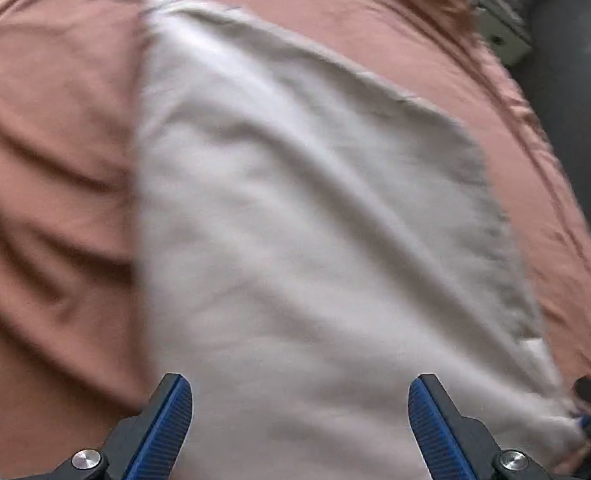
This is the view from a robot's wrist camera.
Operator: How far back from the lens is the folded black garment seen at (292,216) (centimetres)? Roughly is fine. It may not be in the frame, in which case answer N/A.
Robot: N/A
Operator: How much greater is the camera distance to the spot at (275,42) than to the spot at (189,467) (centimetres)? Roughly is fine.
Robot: 13 centimetres.
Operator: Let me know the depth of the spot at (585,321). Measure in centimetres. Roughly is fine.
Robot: 46 centimetres.
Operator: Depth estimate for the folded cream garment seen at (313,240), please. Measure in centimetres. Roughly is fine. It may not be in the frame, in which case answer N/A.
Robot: 21 centimetres.
